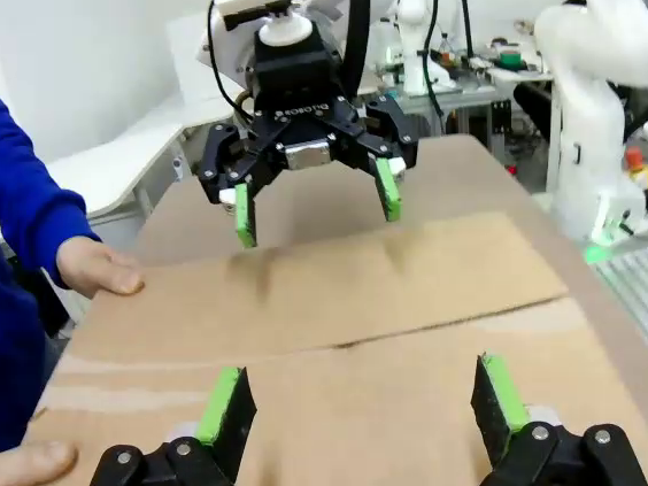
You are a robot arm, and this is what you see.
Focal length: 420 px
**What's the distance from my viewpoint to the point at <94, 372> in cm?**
24.1 centimeters

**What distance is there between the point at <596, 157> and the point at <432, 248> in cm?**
46.2 centimeters

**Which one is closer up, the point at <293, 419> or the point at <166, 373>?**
The point at <293, 419>

